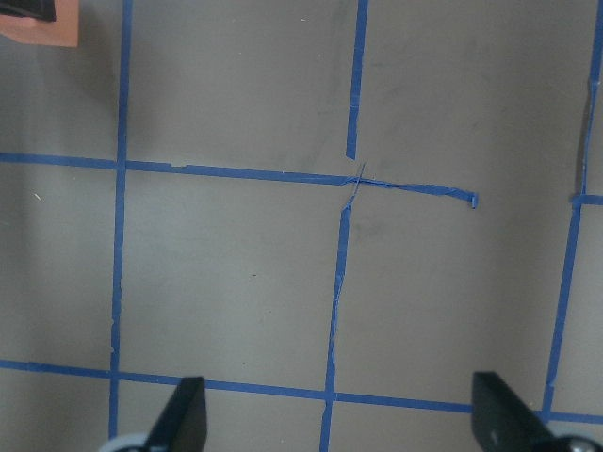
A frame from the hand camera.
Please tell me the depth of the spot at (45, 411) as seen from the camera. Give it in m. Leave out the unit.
0.506
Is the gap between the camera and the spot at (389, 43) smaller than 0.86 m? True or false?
true
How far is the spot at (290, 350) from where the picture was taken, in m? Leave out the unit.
0.484
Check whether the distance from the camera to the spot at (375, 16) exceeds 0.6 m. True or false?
false
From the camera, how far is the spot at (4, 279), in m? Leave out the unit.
0.492
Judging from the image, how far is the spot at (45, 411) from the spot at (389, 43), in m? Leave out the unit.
0.561
